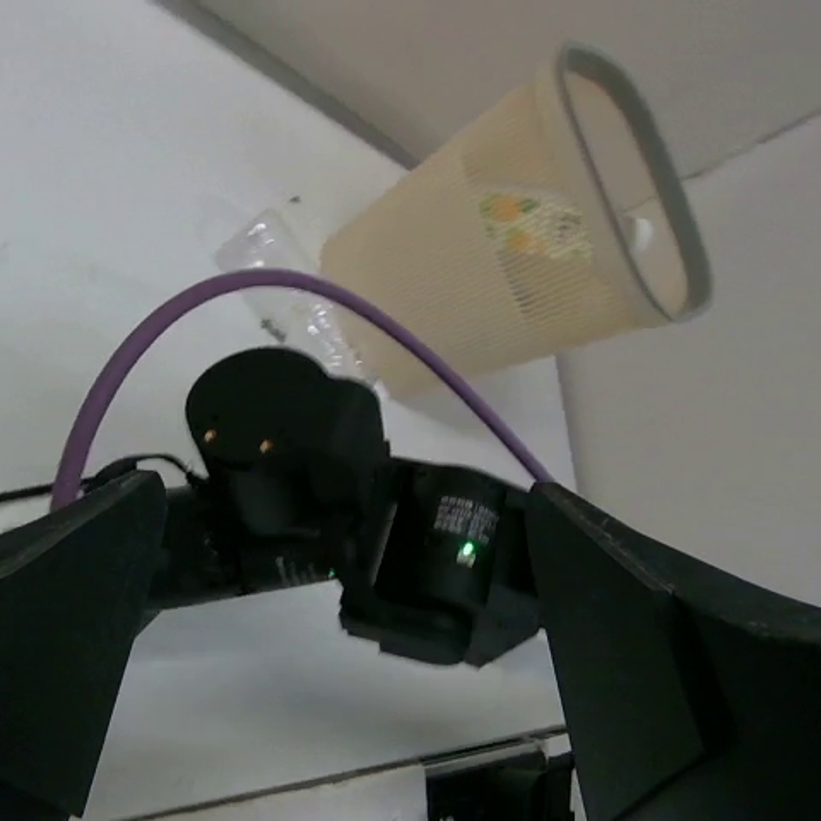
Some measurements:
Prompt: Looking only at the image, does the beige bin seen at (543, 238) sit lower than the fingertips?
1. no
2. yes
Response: 1. no

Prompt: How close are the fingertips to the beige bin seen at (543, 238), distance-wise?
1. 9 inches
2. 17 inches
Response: 2. 17 inches

